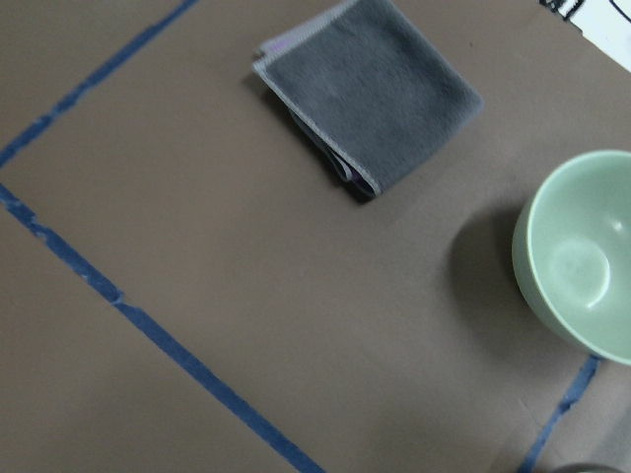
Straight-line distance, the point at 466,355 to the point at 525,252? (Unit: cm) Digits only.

8.1

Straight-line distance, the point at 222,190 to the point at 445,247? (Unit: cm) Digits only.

16.1

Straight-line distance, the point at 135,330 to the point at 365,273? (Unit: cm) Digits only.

15.2

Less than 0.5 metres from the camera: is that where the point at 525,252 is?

Yes.

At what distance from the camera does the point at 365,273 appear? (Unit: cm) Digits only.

31.1

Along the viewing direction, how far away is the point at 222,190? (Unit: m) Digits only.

0.315

